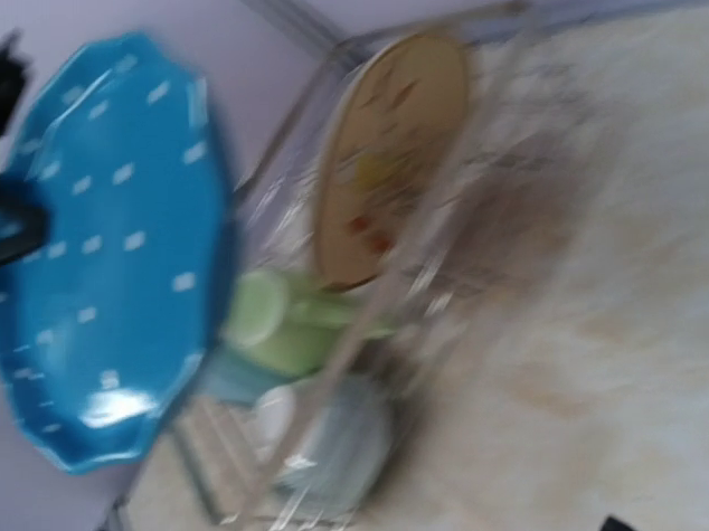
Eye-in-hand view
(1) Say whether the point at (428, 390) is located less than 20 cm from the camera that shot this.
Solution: no
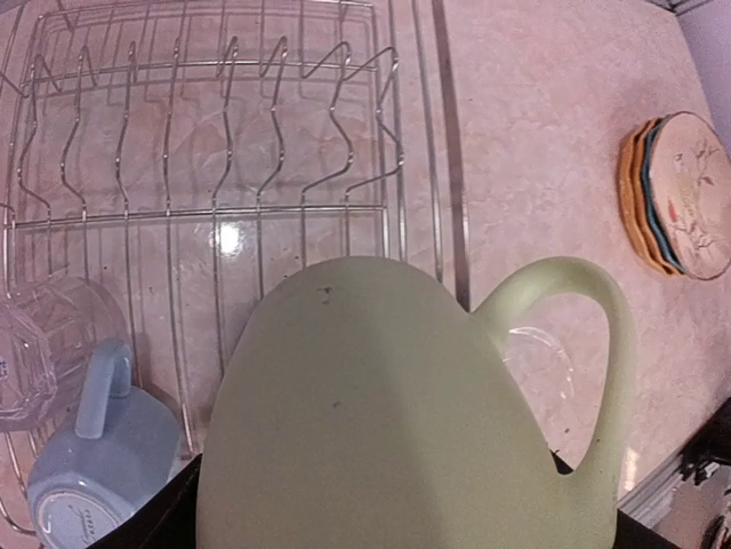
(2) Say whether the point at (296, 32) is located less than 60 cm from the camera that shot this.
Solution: yes
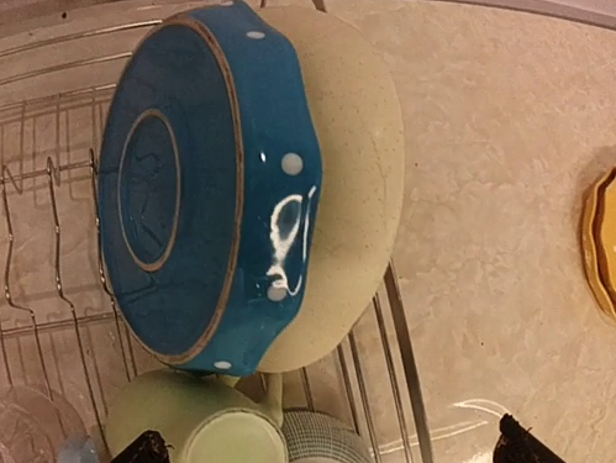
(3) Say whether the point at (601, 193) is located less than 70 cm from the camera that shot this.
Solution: yes
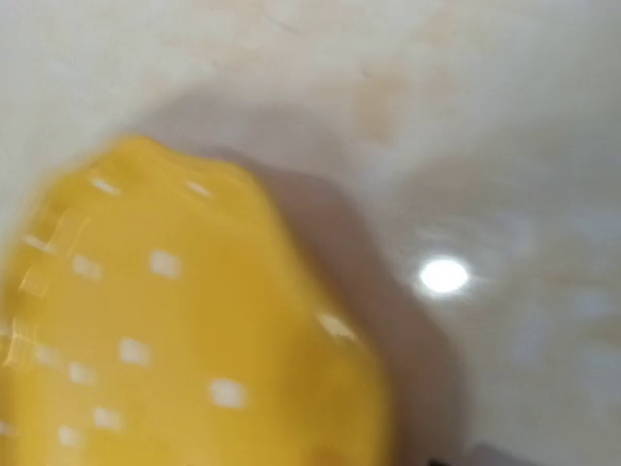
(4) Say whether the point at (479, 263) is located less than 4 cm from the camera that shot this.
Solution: no
